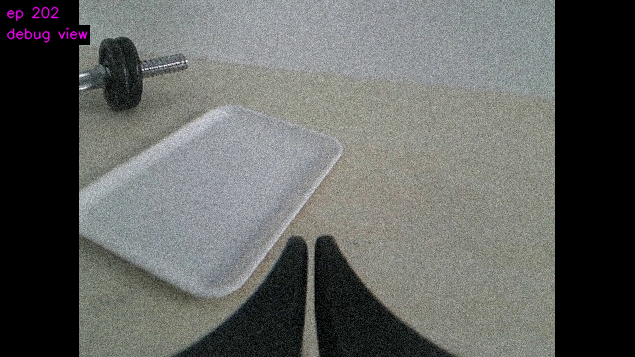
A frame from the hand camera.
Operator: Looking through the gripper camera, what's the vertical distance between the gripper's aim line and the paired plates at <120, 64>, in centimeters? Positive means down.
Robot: -2.7
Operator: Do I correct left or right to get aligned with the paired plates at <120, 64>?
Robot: left
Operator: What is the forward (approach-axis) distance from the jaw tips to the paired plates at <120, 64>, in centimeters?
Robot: 36.5
